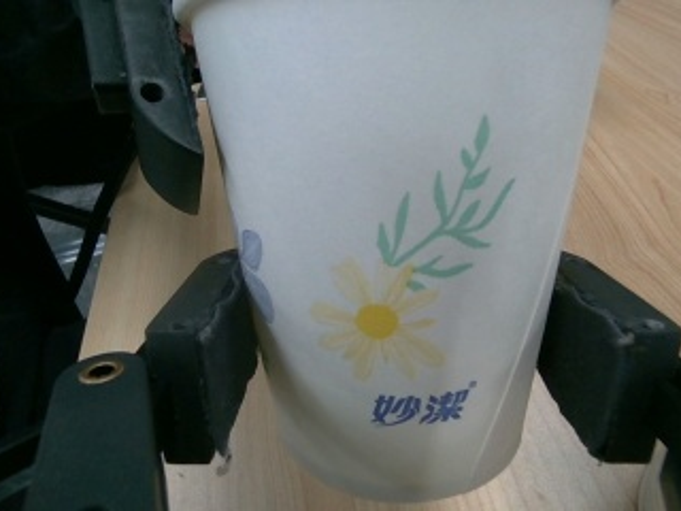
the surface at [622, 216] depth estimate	10.2 inches.
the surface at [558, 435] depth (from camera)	7.4 inches.
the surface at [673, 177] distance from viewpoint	10.7 inches.
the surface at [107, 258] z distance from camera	12.3 inches.
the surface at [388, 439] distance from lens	3.2 inches.
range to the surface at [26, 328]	12.6 inches.
